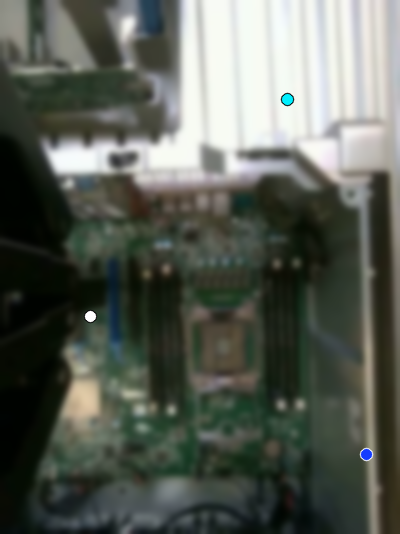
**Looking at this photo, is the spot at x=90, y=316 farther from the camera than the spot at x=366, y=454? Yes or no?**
Yes.

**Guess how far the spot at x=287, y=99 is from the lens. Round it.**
Approx. 38 centimeters.

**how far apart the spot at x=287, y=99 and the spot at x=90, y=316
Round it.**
Approx. 33 centimeters.

